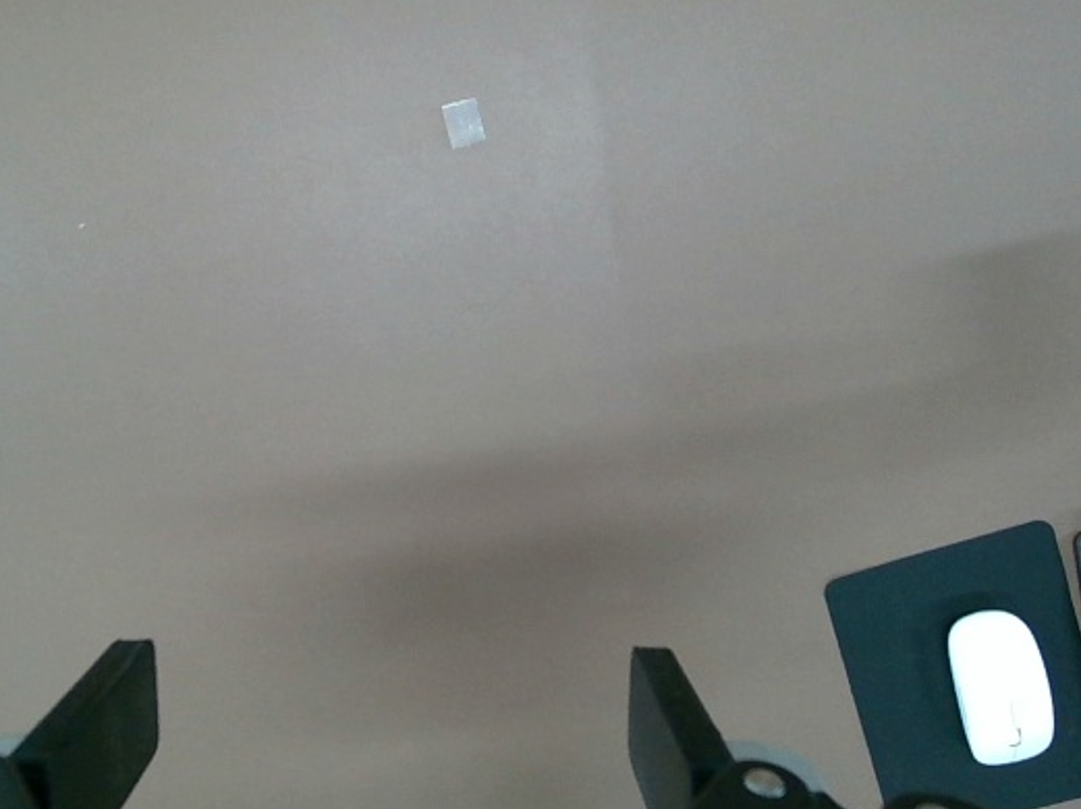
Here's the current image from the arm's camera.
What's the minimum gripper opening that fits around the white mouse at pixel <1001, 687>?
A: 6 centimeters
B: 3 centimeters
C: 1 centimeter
A
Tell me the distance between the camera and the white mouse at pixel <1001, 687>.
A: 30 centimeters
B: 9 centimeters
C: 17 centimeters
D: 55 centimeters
D
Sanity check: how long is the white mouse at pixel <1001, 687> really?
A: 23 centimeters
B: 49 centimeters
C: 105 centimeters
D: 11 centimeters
D
